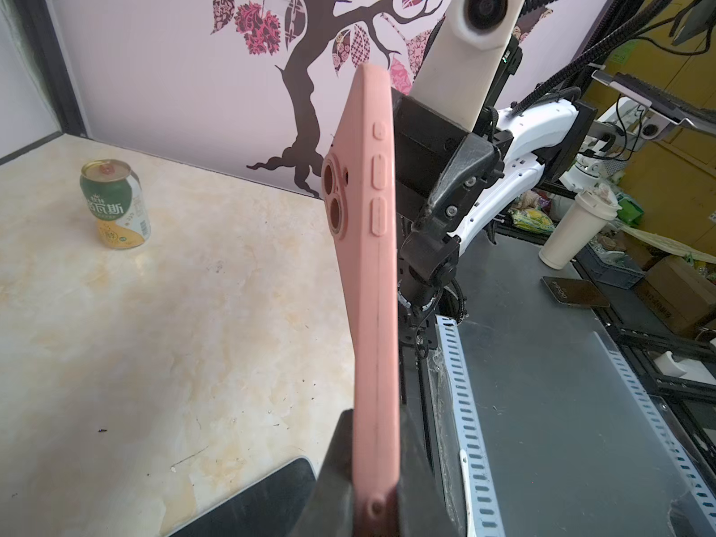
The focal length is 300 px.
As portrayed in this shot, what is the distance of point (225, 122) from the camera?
0.702 m

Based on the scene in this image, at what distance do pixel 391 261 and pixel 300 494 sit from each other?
335 millimetres

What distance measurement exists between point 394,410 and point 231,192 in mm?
679

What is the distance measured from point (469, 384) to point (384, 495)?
0.457 m

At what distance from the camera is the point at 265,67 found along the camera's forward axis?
0.629m

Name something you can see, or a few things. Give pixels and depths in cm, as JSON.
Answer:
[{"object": "phone case", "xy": [372, 279], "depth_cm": 8.1}]

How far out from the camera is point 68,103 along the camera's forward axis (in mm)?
673

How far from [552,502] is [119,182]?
0.698 metres

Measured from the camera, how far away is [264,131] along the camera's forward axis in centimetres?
71.0

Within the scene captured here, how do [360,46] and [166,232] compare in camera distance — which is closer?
[166,232]

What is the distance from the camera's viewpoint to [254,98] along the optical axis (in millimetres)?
666

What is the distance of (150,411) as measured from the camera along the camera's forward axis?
34.9 centimetres

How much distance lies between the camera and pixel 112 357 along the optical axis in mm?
378

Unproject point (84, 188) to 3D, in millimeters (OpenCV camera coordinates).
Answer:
(-372, -103, 420)

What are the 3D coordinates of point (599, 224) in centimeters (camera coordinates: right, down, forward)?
(56.4, -9.6, 67.5)

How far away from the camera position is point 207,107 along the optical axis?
0.685m

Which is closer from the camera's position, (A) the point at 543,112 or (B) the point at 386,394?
(B) the point at 386,394

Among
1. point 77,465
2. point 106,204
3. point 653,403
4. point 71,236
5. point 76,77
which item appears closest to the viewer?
point 77,465
